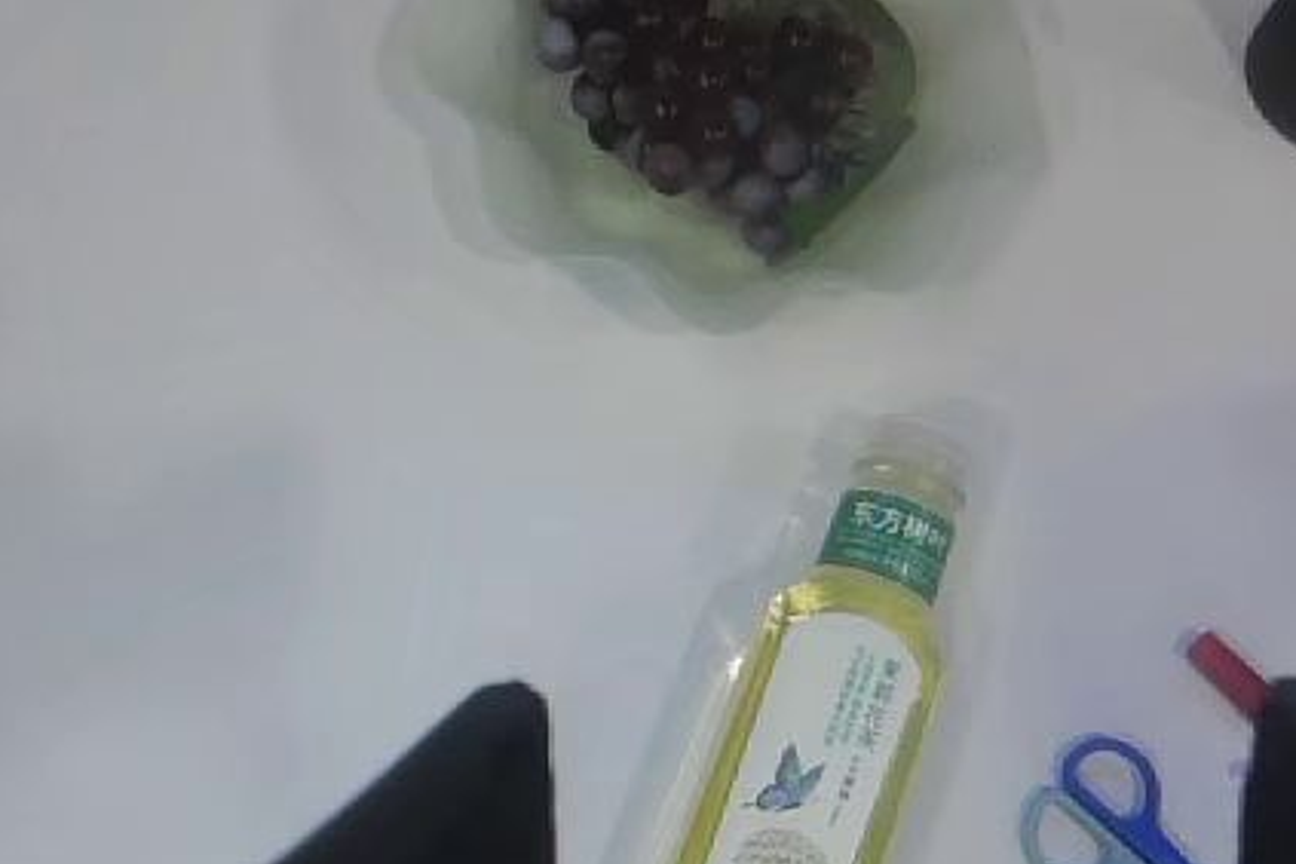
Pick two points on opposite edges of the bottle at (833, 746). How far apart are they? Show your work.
Physical size ≈ 5.7 cm
Endpoints: (731, 712), (911, 772)
Apparent size = sqrt((911 - 731)^2 + (772 - 712)^2) = 190 px
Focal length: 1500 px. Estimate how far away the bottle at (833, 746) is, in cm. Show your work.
Depth = focal length * physical size / apparent size = 1500 * 5.7 / 190 = 45.0 cm
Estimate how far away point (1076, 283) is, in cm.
58.9
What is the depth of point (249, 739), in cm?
47.9
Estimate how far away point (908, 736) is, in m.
0.454
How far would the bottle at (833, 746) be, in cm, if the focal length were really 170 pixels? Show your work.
Depth = focal length * physical size / apparent size = 170 * 5.7 / 190 = 5.1 cm
